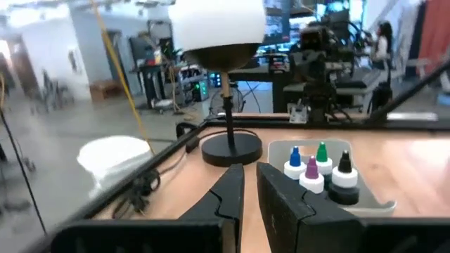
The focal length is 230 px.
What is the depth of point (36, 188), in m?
1.993
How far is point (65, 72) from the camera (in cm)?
469.3
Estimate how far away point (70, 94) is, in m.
4.816
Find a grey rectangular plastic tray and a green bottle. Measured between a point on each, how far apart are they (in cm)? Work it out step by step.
Grey rectangular plastic tray: pixel (375, 211), depth ≈ 23.4 cm
Green bottle: pixel (322, 155), depth ≈ 29.9 cm
Offset across the image ≈ 5.8 cm
Depth offset = 29.9 - 23.4 = 6.5 cm
Total distance = sqrt(offset across the image^2 + depth offset^2) = sqrt(5.8^2 + 6.5^2) = 8.7 cm
